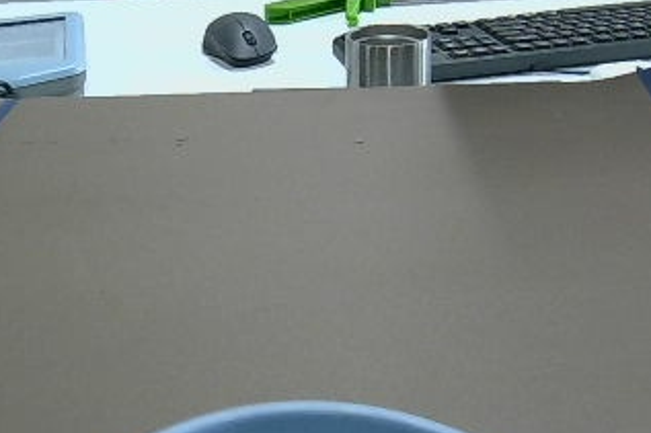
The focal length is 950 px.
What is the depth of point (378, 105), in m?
0.57
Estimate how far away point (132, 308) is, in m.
0.39
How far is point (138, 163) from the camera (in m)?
0.52
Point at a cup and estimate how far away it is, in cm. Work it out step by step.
Position in the image: (385, 52)
Edge pixels: (346, 55), (428, 55)
Span in the image = 428 - 346 = 82 px
Real span ≈ 5.4 cm
Distance from the camera = focal length * real span / span in the image = 950 * 5.4 / 82 = 62.6 cm
